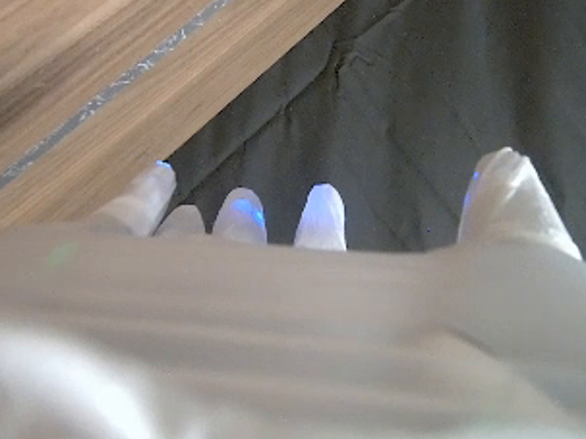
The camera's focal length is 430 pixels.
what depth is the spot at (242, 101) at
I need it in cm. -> 58.3
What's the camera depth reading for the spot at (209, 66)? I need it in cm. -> 40.5
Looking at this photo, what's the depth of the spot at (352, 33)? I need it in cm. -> 63.8
